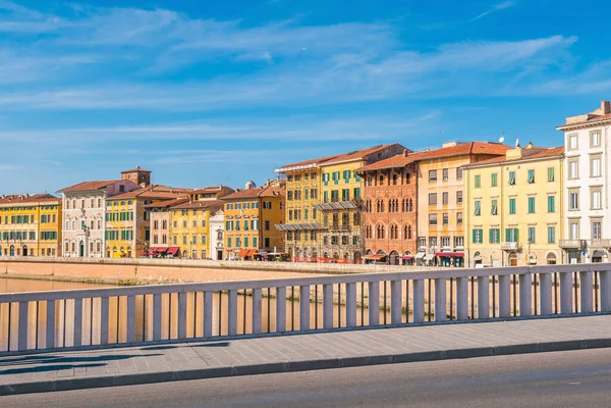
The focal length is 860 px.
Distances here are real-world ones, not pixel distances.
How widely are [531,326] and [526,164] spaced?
53597 millimetres

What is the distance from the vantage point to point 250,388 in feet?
33.1

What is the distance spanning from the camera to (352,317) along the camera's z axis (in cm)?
1490

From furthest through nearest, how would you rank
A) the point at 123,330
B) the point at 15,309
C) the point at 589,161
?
1. the point at 589,161
2. the point at 15,309
3. the point at 123,330

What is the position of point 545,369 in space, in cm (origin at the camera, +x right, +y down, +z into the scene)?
(307, 212, 1101)

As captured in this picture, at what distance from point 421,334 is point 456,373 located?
3110mm

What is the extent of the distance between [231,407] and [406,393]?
6.57 feet

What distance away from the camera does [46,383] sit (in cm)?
1010

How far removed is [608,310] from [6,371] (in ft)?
36.7

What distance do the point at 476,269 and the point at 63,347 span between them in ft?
23.1

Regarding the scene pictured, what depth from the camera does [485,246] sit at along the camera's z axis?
7050 cm

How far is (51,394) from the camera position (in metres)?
9.91

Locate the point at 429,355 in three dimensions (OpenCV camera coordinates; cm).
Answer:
(172, 210, 1198)

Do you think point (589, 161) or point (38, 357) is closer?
point (38, 357)

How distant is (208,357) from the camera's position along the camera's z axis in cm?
1178

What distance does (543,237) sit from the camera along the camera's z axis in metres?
65.2

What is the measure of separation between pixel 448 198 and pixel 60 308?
129ft

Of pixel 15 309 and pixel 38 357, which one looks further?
pixel 15 309

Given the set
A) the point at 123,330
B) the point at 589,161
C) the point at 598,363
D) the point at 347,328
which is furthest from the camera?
the point at 589,161

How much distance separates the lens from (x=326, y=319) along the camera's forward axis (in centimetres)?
1442

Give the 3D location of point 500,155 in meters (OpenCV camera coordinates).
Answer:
(16.91, -4.19, 74.69)

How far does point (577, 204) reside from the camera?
62.3 m

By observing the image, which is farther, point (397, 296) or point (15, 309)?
point (15, 309)
